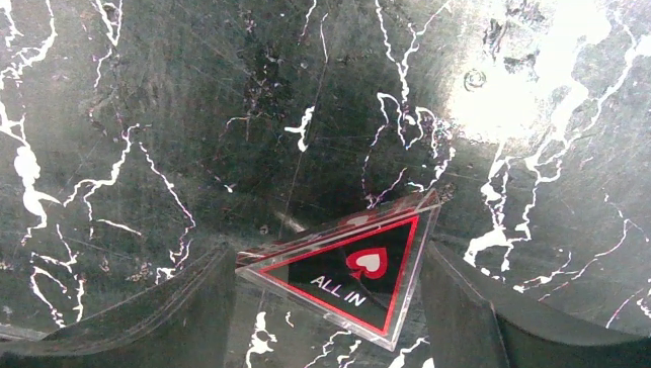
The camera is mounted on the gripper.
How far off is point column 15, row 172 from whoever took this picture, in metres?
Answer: Roughly 0.161 m.
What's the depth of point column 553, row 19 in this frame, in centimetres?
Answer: Roughly 12.4 cm.
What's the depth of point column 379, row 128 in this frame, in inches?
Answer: Roughly 5.7 in.
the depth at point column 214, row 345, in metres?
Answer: Roughly 0.115 m.
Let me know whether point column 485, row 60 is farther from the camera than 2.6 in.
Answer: Yes.
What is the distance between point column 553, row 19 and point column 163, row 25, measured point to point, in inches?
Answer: Roughly 4.5 in.
